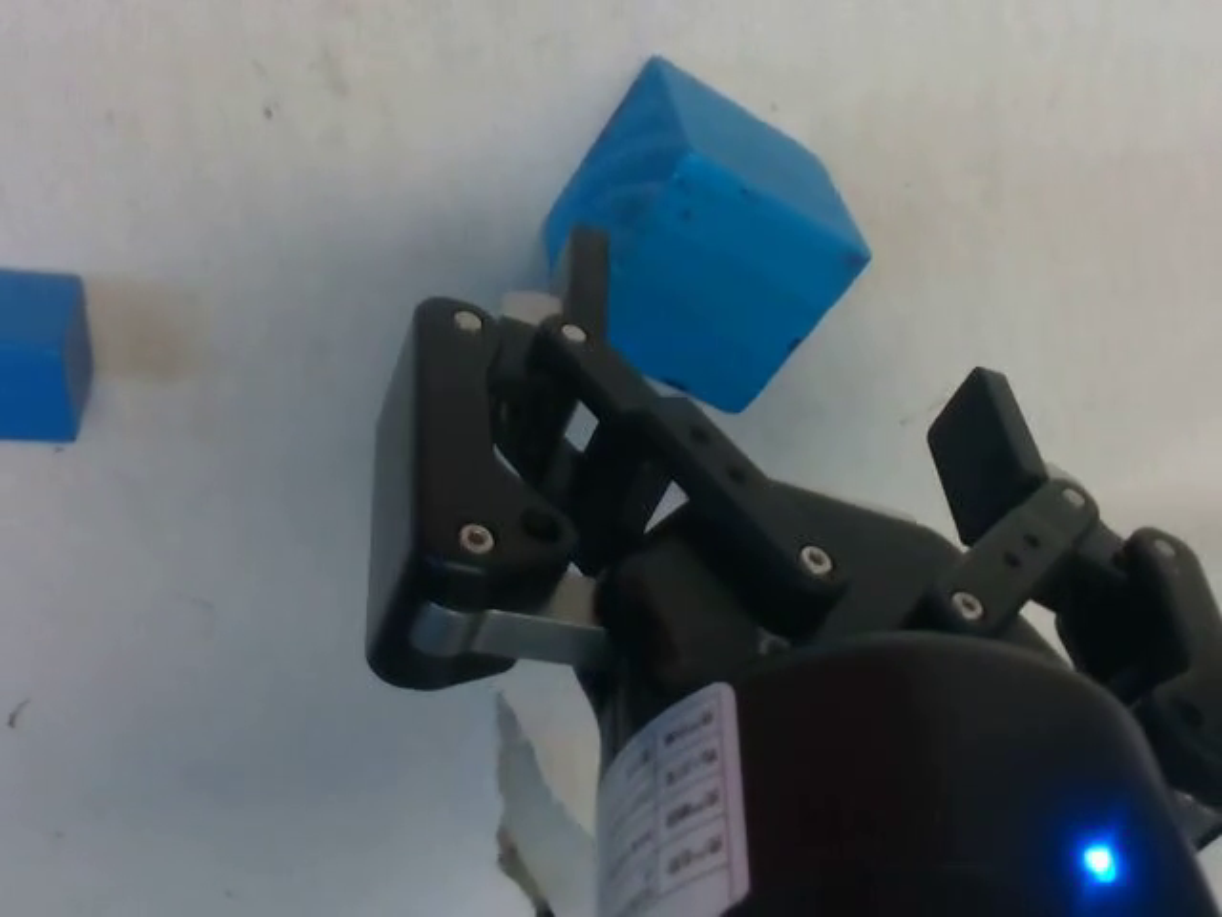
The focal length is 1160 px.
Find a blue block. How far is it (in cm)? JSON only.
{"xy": [732, 230], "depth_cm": 23.5}
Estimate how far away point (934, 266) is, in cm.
30.9
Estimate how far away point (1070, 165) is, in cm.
29.4
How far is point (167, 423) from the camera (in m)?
0.308
